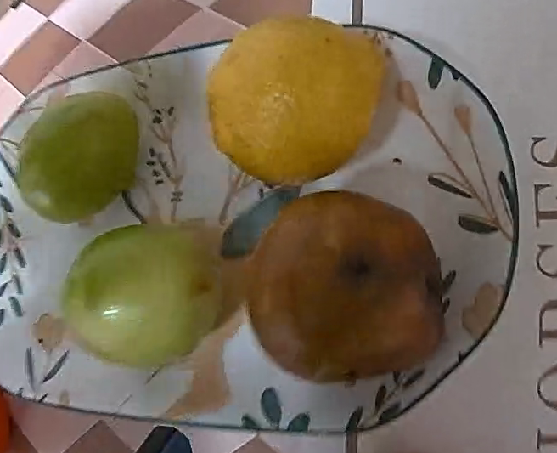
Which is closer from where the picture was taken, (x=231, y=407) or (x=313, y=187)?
(x=231, y=407)

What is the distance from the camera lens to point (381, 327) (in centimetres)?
13.6

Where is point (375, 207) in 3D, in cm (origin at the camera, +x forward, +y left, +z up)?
(15.4, -2.9, 0.6)

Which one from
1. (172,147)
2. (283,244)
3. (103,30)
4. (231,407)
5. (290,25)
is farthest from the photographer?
(103,30)

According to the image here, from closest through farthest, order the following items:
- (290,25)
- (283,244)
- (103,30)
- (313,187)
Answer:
(283,244) → (290,25) → (313,187) → (103,30)

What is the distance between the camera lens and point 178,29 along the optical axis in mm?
269

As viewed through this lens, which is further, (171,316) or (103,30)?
(103,30)

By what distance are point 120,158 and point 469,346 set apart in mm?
159

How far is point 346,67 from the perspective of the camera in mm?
167

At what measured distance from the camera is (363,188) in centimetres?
20.7

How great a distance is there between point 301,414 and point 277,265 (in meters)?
0.066

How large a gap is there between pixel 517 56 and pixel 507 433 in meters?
0.160

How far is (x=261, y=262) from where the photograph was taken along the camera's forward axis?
5.88 inches

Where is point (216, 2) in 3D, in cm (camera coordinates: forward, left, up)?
(26.4, 3.7, 12.0)

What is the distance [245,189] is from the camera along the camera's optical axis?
225mm

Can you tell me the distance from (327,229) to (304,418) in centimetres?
7.4

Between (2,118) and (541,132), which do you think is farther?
(2,118)

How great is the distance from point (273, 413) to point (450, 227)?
95mm

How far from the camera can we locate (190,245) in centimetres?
19.6

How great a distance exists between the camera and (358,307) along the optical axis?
5.36 inches

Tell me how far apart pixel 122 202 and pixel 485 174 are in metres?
0.164

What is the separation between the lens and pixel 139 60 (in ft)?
0.773

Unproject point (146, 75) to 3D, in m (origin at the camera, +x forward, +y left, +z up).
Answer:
(0.237, 0.064, 0.072)
